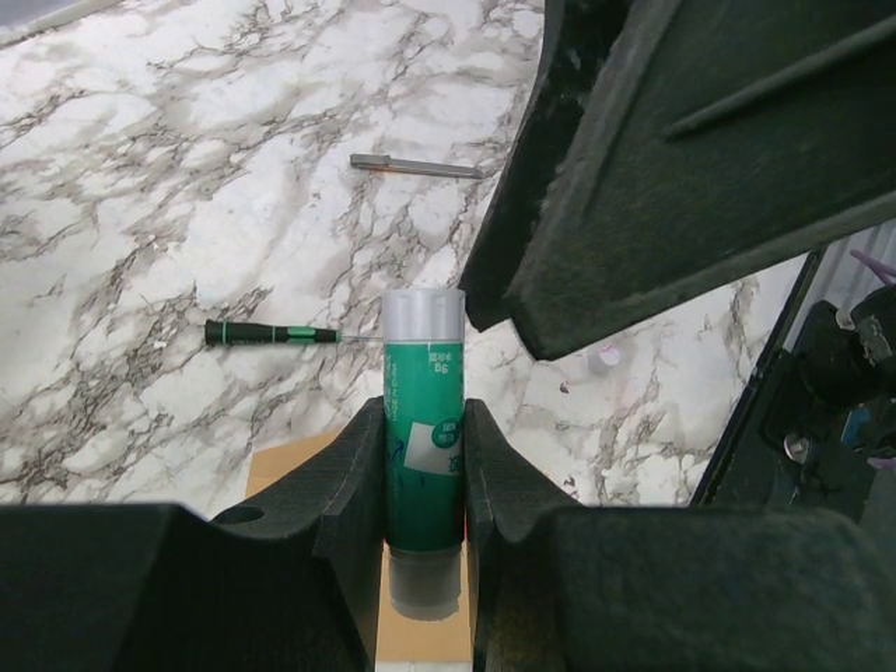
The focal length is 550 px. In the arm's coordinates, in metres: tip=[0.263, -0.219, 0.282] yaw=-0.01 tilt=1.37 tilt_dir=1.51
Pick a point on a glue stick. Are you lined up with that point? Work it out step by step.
Glue stick: at (423, 352)
Where the gripper would land if it went straight down: (427, 412)
Gap right in the image ≈ -0.006 m
Gap up in the image ≈ 0.004 m
Image right, in the arm's axes = (cos(yaw), sin(yaw)) = (cos(-0.01), sin(-0.01)) = (1.000, -0.010)
Image up, in the arm's axes = (-sin(yaw), cos(yaw)) = (0.010, 1.000)
Move = gap right · image right + gap up · image up = -0.006 · (1.000, -0.010) + 0.004 · (0.010, 1.000) = (-0.006, 0.004) m
Target = tip + move = (0.263, -0.219) + (-0.006, 0.004) = (0.257, -0.215) m
Distance to move = √((-0.006)² + 0.004²) = 0.007 m
Lined up (within 0.02 m)? 0.007 < 0.02, so yes
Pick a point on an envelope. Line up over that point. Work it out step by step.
Envelope: at (268, 465)
Where the gripper would land if it went straight down: (427, 412)
Gap right in the image ≈ -0.066 m
Gap up in the image ≈ 0.051 m, after correcting for the viewing angle (in raw pixels, the point is below the landing spot)
Image right, in the arm's axes = (cos(yaw), sin(yaw)) = (cos(-0.01), sin(-0.01)) = (1.000, -0.010)
Image up, in the arm's axes = (-sin(yaw), cos(yaw)) = (0.010, 1.000)
Move = gap right · image right + gap up · image up = -0.066 · (1.000, -0.010) + 0.051 · (0.010, 1.000) = (-0.065, 0.052) m
Target = tip + move = (0.263, -0.219) + (-0.065, 0.052) = (0.198, -0.167) m
Distance to move = √((-0.065)² + 0.052²) = 0.083 m
Lined up to begin with (within 0.02 m)? 0.083 ≥ 0.02, so no
